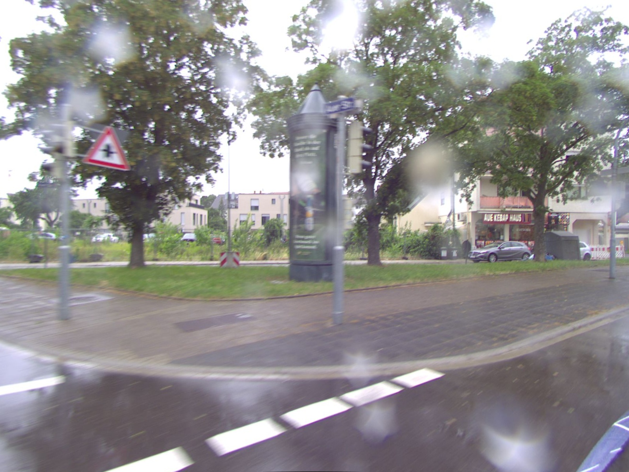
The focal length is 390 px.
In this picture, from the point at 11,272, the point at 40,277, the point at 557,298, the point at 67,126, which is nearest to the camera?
the point at 67,126

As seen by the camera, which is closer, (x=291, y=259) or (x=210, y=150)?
(x=291, y=259)

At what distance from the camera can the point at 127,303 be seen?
25.7 feet

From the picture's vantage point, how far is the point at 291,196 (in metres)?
10.9

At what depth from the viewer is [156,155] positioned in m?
12.0

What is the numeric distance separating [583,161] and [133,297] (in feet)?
64.9

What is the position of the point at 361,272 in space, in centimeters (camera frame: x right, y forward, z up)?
(155, 1295, -116)

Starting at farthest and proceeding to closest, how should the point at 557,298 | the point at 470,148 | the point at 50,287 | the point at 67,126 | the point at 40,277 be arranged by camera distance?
the point at 470,148, the point at 40,277, the point at 50,287, the point at 557,298, the point at 67,126

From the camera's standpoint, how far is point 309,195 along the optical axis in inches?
410

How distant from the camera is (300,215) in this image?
10496mm

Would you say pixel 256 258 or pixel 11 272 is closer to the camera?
pixel 11 272

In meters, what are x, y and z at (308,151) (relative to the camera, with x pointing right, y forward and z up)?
(-0.17, 10.40, 2.18)

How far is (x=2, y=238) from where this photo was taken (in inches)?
1493

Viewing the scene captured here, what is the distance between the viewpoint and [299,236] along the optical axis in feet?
34.6

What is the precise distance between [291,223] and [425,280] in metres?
4.04

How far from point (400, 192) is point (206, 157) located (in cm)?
836

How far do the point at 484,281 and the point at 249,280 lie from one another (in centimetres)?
679

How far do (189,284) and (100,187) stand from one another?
6338 mm

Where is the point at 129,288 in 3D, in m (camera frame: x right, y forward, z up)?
(-4.33, 9.15, -1.19)

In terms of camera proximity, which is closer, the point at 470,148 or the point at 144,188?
the point at 144,188

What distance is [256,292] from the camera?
8269 mm

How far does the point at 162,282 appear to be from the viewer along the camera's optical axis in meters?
9.99

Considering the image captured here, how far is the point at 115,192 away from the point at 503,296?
1162cm
